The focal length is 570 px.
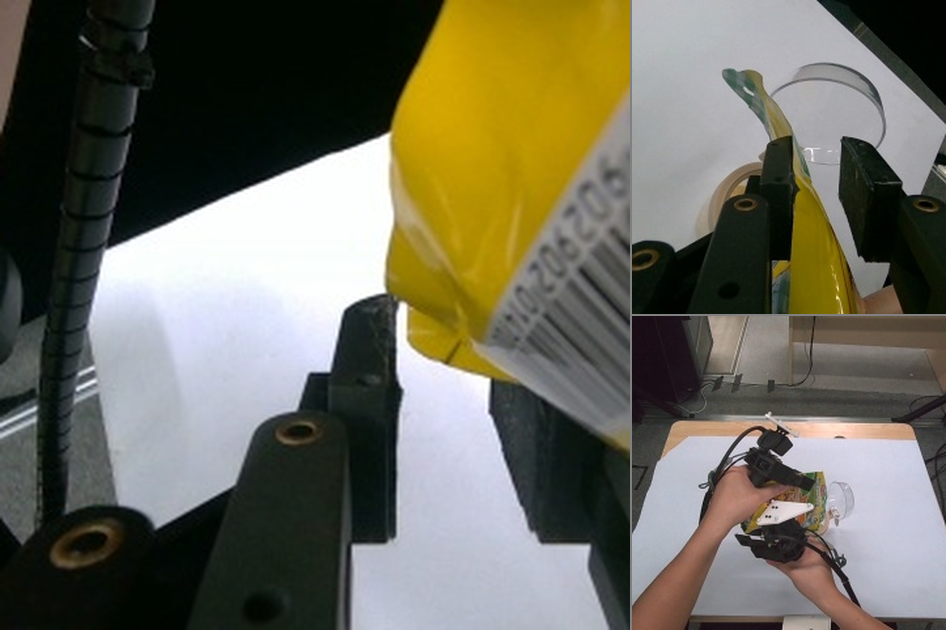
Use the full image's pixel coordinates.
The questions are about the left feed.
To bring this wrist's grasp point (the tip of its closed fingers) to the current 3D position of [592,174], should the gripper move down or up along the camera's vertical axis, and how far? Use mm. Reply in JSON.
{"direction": "up", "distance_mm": 19}

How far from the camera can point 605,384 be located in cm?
5.8

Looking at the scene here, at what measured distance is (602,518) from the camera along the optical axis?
0.233ft

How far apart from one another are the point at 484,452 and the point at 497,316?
0.183 m

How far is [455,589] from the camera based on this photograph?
0.203m

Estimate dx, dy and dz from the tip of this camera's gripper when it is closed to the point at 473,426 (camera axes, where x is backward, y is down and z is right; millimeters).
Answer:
(-132, 42, 44)

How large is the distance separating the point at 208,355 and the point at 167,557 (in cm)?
24.9

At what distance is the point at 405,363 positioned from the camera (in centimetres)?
27.3

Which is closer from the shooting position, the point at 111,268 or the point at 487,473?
the point at 487,473

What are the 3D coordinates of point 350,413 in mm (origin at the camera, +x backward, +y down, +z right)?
(-82, 14, 5)

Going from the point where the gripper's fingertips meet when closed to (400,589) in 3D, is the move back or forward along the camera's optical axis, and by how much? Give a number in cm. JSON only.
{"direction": "forward", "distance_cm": 10.0}

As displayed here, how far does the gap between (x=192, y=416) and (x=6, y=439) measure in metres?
1.053

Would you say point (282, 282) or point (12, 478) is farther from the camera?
point (12, 478)

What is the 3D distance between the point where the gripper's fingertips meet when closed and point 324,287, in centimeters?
21.3

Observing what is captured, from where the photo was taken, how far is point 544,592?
0.632 feet

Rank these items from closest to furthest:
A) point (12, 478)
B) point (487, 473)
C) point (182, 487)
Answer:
point (487, 473) → point (182, 487) → point (12, 478)

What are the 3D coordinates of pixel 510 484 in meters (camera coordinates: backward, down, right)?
(-0.221, 0.068, 0.079)

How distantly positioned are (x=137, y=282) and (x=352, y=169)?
0.154 meters

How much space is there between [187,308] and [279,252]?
6.1 centimetres

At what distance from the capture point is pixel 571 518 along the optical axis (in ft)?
0.257

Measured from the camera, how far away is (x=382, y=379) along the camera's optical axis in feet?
0.272

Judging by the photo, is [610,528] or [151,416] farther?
[151,416]

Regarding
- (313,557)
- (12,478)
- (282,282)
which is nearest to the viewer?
(313,557)

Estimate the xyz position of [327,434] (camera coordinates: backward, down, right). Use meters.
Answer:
(-0.074, 0.015, 0.002)

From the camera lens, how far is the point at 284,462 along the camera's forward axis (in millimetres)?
69

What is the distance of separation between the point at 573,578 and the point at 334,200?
0.831ft

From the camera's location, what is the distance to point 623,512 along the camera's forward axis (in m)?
0.067
